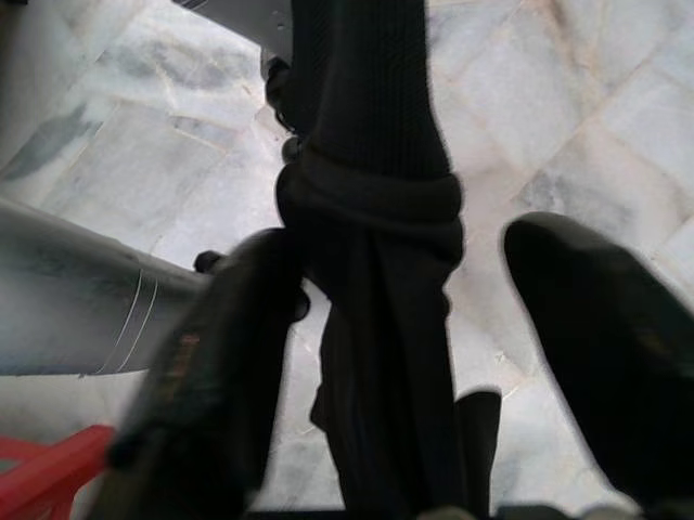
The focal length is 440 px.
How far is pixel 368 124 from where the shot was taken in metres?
0.072

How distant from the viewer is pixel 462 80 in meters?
0.810

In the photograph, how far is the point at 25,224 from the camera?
0.225 meters

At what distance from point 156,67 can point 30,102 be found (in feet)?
0.880

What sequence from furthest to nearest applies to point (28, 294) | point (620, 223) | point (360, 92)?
point (620, 223), point (28, 294), point (360, 92)

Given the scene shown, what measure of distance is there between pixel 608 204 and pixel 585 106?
0.595ft

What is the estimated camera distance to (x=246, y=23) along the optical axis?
323 mm

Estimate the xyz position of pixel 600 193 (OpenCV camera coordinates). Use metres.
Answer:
(0.451, -0.109, 0.770)

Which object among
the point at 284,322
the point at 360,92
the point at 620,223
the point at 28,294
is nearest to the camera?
the point at 360,92

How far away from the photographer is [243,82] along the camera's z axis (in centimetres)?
82.4

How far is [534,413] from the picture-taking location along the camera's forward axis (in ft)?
2.453

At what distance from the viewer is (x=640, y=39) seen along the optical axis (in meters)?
0.781

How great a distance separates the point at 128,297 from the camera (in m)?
0.266

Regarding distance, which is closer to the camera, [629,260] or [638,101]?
[629,260]

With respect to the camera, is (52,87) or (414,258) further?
(52,87)

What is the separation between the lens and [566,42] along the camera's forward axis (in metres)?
0.792

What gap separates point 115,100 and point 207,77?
19.0 cm

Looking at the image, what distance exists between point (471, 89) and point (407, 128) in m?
0.819

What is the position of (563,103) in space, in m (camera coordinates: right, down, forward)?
(0.393, -0.274, 0.785)

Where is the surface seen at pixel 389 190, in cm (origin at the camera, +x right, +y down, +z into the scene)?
(0.8, -1.1, 7.6)

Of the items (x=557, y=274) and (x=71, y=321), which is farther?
(x=71, y=321)

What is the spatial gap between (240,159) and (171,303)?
56.3 cm

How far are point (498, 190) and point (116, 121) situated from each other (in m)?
0.738
